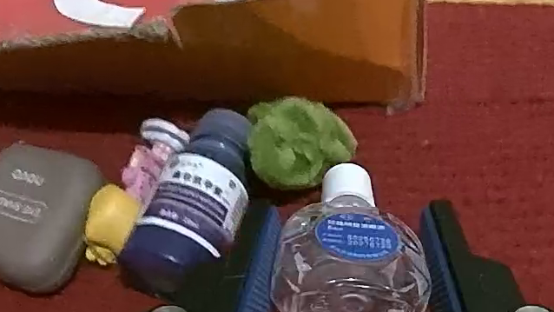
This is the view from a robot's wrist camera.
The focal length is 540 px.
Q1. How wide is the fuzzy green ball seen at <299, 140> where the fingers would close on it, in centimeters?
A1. Best guess: 3.3 cm.

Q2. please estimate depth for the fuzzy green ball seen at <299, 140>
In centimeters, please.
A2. It's 15.3 cm away.

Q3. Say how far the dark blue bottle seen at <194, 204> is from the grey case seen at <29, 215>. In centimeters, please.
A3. Roughly 5.6 cm in a straight line.

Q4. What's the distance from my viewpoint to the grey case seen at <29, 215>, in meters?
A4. It's roughly 0.138 m from the lens.

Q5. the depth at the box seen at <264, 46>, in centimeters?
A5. The camera is 16.5 cm from the box seen at <264, 46>.

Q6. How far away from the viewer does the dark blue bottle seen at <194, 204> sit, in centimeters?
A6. Its depth is about 13.4 cm.

